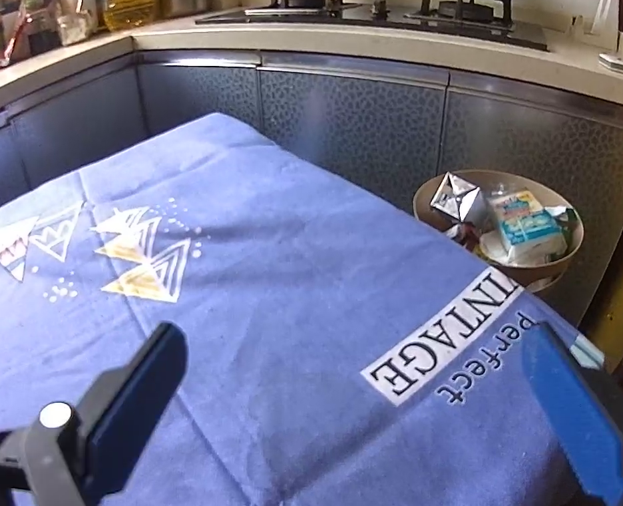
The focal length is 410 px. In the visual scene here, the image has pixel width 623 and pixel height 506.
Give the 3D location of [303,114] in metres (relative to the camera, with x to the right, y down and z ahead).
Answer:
(-0.018, -0.272, 0.778)

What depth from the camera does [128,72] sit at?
899 millimetres

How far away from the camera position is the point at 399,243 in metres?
0.35

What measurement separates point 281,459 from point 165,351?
16.0 cm

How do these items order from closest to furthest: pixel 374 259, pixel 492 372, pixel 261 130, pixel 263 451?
pixel 263 451 < pixel 492 372 < pixel 374 259 < pixel 261 130

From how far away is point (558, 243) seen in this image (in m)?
0.40

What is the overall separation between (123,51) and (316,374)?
93.8cm

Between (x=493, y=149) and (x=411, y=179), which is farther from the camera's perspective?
(x=411, y=179)

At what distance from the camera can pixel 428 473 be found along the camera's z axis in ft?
0.71

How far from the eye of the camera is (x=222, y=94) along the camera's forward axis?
2.758 feet

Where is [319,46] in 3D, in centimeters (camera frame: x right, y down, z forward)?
(0.9, -36.4, 66.2)

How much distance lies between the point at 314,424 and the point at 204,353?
96 mm

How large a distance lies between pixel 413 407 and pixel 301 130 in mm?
658

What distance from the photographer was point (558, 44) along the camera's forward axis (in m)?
0.64

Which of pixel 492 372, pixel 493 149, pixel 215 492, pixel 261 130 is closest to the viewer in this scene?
pixel 215 492

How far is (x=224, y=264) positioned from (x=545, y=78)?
53.3 centimetres

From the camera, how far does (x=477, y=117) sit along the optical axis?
619 millimetres

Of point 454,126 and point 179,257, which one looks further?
point 454,126

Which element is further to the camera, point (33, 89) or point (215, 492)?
point (33, 89)

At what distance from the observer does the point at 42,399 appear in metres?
0.25

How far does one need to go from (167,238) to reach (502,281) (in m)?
0.30

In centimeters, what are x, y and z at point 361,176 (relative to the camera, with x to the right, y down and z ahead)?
(9.8, -15.1, 80.1)

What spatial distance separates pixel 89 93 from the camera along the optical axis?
0.82 meters
